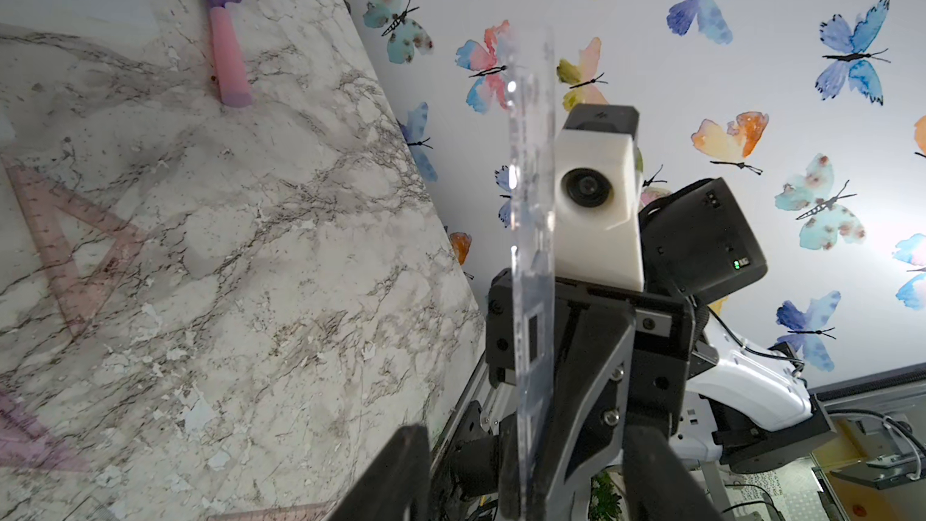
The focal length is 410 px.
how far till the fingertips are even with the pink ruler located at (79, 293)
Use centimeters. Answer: 15.7
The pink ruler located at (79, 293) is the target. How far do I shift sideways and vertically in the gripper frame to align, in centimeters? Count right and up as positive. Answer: -29.5, -7.8
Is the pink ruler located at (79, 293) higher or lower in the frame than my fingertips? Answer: higher
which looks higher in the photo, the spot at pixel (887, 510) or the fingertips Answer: the fingertips
